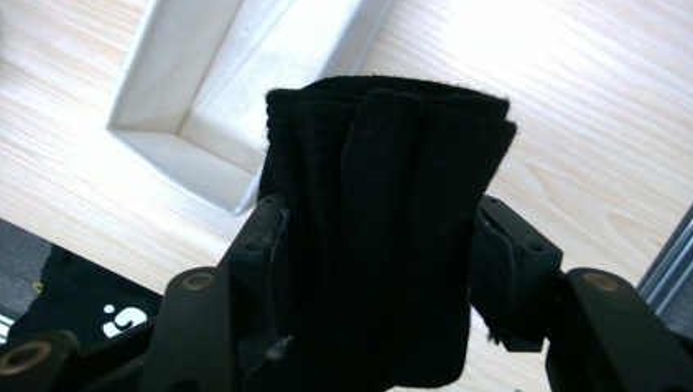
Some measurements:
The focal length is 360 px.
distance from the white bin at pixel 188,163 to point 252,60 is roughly 4.1 inches
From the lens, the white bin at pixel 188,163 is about 9.5 inches away.
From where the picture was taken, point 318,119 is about 3.4 inches away.
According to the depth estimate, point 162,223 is 12.7 inches from the camera.
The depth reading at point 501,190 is 12.4 inches.
